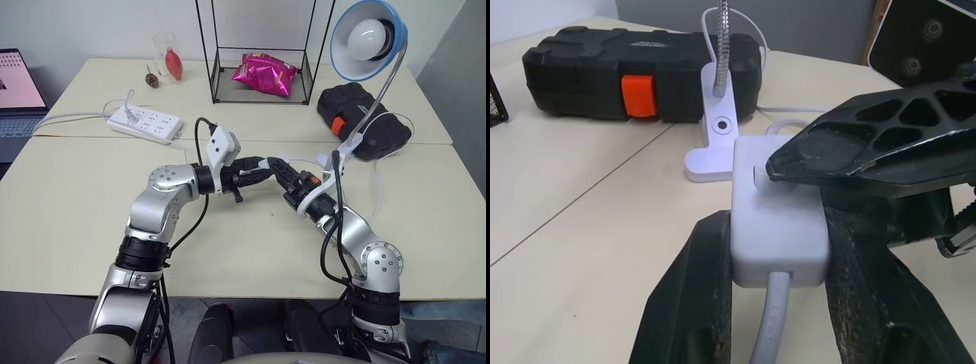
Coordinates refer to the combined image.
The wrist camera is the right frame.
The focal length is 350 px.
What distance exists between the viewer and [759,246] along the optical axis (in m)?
0.08

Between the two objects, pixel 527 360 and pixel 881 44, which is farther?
pixel 527 360

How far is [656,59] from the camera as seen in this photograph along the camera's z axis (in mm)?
354

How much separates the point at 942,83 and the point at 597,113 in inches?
14.12

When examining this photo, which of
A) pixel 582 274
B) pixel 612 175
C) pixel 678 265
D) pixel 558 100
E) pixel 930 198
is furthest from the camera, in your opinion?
pixel 558 100

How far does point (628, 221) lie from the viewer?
0.27 m

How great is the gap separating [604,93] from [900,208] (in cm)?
32.8

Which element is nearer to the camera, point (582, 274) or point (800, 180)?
point (800, 180)

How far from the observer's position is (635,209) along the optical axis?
0.903 ft

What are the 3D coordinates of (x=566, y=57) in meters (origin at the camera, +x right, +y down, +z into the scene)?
(-0.166, -0.125, 0.352)

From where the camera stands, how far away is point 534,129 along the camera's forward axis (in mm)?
369

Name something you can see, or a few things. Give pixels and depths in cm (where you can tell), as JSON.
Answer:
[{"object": "cord", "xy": [765, 345]}, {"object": "switch", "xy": [777, 218], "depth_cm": 8.4}]

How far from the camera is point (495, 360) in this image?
0.18 meters

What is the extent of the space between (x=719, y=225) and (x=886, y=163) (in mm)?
40

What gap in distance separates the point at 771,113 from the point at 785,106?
0.086 feet

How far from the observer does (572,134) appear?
36.2 centimetres

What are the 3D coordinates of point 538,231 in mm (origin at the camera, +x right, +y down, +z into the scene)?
(-142, 36, 256)

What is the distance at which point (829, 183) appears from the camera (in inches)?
3.32
